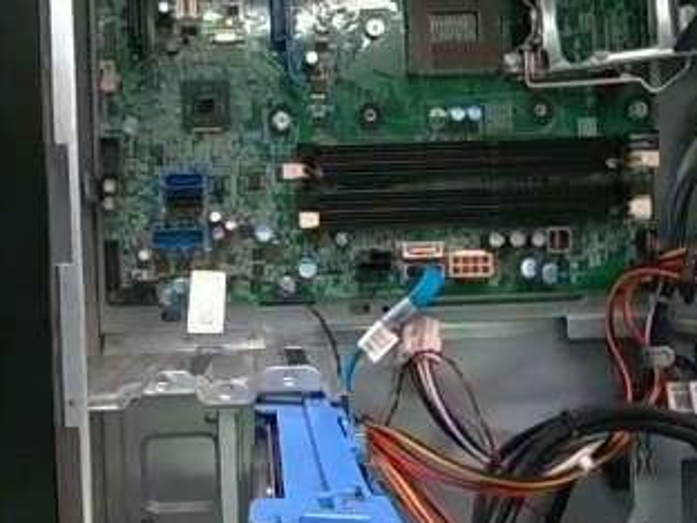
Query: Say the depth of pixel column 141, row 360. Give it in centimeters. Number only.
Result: 34
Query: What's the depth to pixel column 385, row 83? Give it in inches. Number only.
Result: 15
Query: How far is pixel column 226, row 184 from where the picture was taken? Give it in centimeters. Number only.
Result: 38
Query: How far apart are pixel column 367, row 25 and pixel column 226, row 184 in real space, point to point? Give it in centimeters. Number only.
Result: 9
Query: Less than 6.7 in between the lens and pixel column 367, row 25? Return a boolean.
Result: false
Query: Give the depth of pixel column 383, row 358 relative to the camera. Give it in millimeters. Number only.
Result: 395
